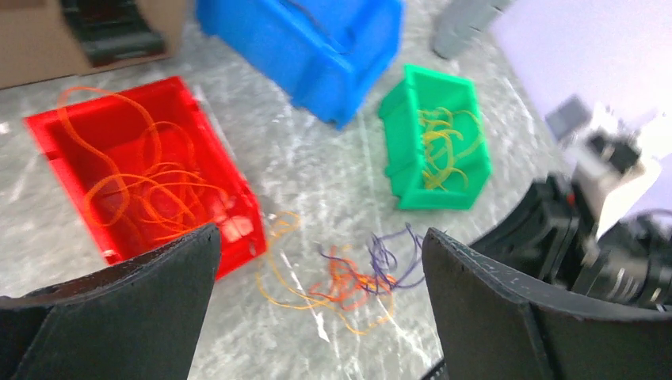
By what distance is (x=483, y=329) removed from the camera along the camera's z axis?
8.7 centimetres

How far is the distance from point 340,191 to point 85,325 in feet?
1.224

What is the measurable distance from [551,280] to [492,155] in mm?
390

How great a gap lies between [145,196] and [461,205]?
38.6cm

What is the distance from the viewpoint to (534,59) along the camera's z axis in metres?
0.683

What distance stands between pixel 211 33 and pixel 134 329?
1.358ft

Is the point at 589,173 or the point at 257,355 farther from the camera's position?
the point at 257,355

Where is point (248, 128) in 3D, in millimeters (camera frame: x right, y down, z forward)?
(-103, -76, 407)

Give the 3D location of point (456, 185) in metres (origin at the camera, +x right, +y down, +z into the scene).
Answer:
(0.173, -0.009, 0.484)

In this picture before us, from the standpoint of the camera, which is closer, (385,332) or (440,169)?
(385,332)

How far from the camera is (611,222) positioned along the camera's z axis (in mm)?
210

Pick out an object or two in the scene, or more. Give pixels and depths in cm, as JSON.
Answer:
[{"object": "small green plastic bin", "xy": [396, 134], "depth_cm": 46.0}, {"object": "big blue plastic bin", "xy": [317, 47], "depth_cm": 34.4}]

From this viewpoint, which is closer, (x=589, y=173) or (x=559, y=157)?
(x=589, y=173)

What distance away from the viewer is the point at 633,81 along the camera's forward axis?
0.577 metres

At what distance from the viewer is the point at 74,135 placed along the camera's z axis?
0.931 ft

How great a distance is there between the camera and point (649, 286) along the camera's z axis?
217 mm

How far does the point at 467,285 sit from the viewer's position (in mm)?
98

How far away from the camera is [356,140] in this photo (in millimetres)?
469
